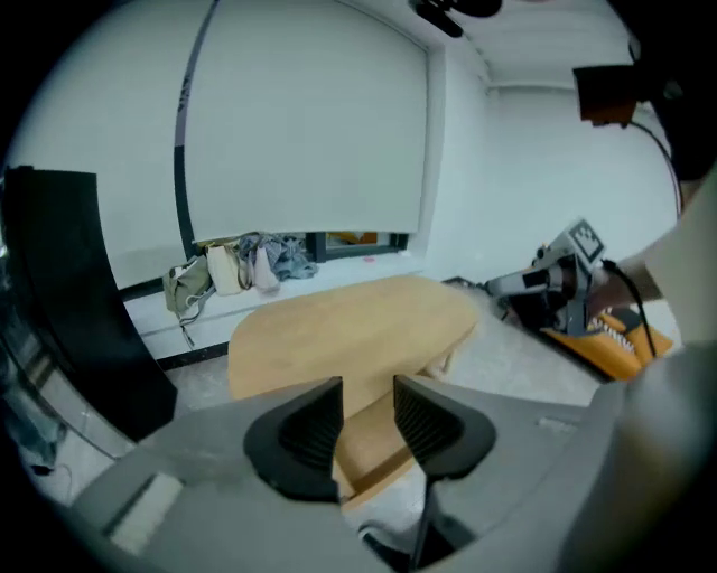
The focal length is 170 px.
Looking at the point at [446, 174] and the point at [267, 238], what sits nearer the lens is the point at [267, 238].
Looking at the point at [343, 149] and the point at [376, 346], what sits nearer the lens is the point at [376, 346].
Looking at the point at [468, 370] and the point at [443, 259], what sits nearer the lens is the point at [468, 370].
